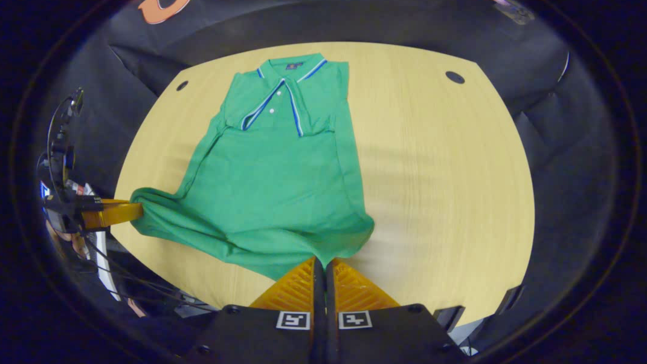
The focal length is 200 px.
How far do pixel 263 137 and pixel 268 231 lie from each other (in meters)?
0.187

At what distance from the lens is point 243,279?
0.249m

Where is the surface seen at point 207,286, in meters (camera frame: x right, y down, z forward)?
(-0.201, 0.208, 0.245)

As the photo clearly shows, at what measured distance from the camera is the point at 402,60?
380mm

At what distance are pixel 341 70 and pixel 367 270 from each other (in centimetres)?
45.2

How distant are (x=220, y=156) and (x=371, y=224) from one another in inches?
11.55

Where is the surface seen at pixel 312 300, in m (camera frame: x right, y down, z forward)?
(-0.006, 0.072, 0.086)

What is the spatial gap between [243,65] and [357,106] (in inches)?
15.52

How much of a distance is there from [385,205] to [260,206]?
187 mm

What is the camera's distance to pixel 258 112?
13.88 inches

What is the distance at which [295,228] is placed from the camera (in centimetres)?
27.0

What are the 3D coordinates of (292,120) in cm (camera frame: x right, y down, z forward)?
(-5.8, -12.9, 33.8)

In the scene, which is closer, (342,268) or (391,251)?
(342,268)

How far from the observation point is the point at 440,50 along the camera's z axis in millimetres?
377

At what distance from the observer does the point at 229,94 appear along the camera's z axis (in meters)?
0.391

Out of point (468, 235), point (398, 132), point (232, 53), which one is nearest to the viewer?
point (468, 235)

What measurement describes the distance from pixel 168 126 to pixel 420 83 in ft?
2.162

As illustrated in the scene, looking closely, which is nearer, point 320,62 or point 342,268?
point 342,268

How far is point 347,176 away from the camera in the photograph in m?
0.288

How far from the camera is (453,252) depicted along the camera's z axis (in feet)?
0.751

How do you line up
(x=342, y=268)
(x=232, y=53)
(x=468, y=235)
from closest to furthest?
(x=342, y=268) < (x=468, y=235) < (x=232, y=53)

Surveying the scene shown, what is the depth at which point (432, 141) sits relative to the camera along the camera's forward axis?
0.963 ft

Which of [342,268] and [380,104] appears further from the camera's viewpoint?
[380,104]
